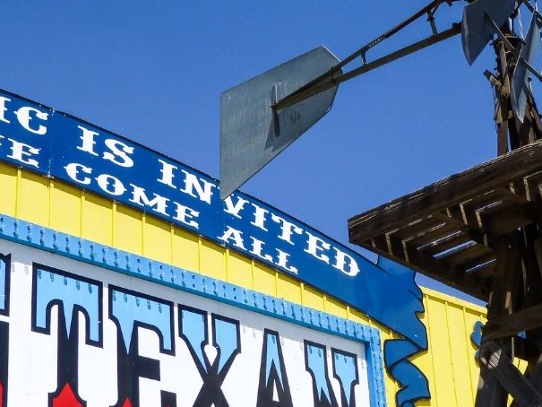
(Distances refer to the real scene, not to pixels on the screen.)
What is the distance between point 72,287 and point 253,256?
246cm

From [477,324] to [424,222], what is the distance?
7.22 meters

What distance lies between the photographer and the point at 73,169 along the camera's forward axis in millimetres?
11083

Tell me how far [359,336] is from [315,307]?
635mm

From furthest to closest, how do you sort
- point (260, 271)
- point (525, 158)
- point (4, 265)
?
point (260, 271), point (4, 265), point (525, 158)

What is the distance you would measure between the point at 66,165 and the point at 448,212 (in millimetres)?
4320

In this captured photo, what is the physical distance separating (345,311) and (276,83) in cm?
537

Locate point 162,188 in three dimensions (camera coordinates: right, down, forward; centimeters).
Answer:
(-106, -15, 1186)

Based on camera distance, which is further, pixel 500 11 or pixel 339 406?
pixel 339 406

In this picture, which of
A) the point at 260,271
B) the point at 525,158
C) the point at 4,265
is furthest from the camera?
the point at 260,271

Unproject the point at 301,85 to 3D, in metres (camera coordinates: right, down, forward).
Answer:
(0.21, -0.81, 8.36)

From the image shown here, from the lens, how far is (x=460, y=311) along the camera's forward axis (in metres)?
14.9

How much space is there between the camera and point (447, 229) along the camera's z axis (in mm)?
8279

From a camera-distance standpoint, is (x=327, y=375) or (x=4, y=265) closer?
(x=4, y=265)

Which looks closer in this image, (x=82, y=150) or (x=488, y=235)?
(x=488, y=235)

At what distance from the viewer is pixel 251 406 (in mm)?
11800

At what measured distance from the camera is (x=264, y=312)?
40.5 feet

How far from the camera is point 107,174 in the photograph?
11374 mm

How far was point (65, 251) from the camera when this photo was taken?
10.6 metres

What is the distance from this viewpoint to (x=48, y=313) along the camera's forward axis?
10.4 meters

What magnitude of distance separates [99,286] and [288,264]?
8.71 feet

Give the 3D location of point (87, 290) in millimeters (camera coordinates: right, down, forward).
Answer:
(-1621, 762, 10782)

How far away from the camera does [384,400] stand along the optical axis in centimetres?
1317
